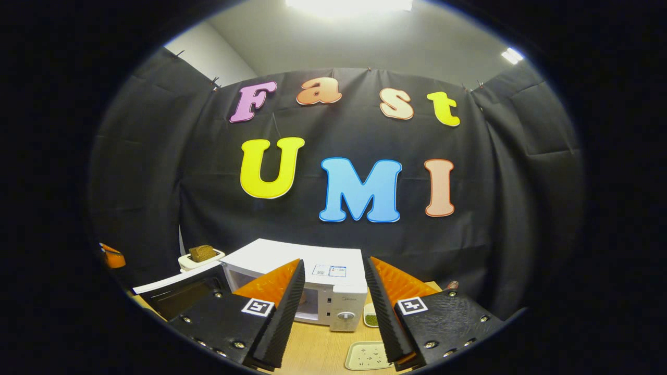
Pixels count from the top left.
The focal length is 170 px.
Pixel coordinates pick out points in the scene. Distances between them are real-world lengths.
The straight-line distance between the spot at (x=360, y=240) and the spot at (x=329, y=115) is 59 centimetres.
The distance between the lens and the spot at (x=360, y=240) is 61 centimetres.
The z-distance from the camera to the spot at (x=264, y=291) is 8 centimetres.
The z-distance from the camera to the spot at (x=329, y=115) is 63 centimetres.
The spot at (x=436, y=230) lies at a distance from the spot at (x=289, y=71) of about 116 centimetres.
